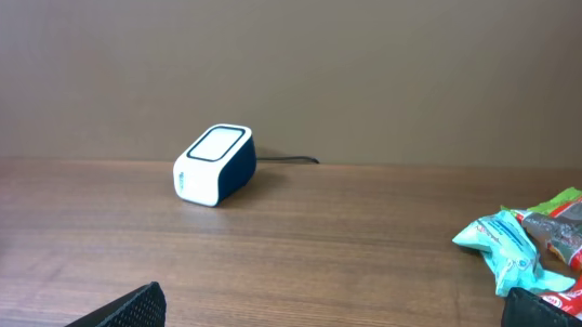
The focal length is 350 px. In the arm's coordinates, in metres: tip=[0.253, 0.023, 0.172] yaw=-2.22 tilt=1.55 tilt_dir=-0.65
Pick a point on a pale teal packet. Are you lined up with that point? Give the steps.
Pale teal packet: at (494, 235)
Where the gripper would land, going straight down: below the picture
Error right in the picture ~ 0.158 m
Error up in the picture ~ 0.230 m
Picture right, in the arm's axes = (cos(yaw), sin(yaw)) = (cos(-2.22), sin(-2.22)) = (-0.605, -0.797)
Picture up, in the arm's axes = (-sin(yaw), cos(yaw)) = (0.797, -0.605)
Move = error right * picture right + error up * picture up = 0.158 * (-0.605, -0.797) + 0.230 * (0.797, -0.605) = (0.088, -0.265) m
Goal = tip + move = (0.253, 0.023) + (0.088, -0.265) = (0.341, -0.242) m
Distance to move = sqrt(0.088**2 + (-0.265)**2) = 0.279 m
Lined up (within 0.02 m)? 0.279 >= 0.02, so no
